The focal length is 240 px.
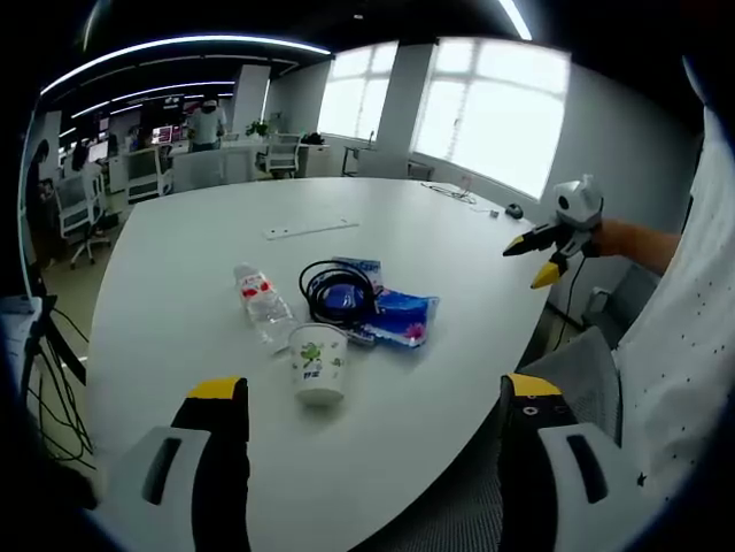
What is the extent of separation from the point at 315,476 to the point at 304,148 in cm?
362.9

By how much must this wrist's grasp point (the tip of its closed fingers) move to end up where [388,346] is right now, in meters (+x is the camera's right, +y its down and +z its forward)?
(0.024, 0.058, 0.227)

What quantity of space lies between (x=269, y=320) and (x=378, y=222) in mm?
555

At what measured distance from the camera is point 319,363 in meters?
0.238

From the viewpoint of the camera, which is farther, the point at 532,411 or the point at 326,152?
the point at 326,152

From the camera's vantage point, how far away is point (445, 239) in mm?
779

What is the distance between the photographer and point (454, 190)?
1.776m

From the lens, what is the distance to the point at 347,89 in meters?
3.326

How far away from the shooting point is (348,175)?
3361mm

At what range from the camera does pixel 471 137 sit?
7.352 ft

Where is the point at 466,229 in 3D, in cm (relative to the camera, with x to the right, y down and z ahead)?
(38.2, -18.3, 93.7)

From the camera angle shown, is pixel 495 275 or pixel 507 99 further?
pixel 507 99

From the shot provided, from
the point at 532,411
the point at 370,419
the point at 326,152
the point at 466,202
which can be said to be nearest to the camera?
the point at 532,411

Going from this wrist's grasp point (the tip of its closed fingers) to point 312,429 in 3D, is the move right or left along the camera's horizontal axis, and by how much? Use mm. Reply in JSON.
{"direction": "left", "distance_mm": 65}

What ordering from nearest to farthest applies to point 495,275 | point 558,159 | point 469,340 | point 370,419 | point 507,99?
1. point 370,419
2. point 469,340
3. point 495,275
4. point 558,159
5. point 507,99

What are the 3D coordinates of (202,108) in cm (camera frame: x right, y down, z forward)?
(-177.8, -170.9, 157.7)

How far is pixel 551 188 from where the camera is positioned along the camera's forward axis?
174.0 cm

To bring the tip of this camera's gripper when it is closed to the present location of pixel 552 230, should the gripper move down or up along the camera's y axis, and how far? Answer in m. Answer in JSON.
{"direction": "up", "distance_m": 0.124}

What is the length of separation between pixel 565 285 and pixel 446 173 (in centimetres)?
182.9

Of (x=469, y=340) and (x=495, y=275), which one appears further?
(x=495, y=275)

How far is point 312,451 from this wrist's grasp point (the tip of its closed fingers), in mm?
166

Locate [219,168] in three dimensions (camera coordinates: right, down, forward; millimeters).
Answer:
(-753, -513, 923)

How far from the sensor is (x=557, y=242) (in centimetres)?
32.4

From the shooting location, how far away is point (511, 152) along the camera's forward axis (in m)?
1.971

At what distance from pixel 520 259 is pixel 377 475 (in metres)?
0.879

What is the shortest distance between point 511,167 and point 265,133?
3244 mm

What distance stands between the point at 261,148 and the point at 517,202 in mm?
3246
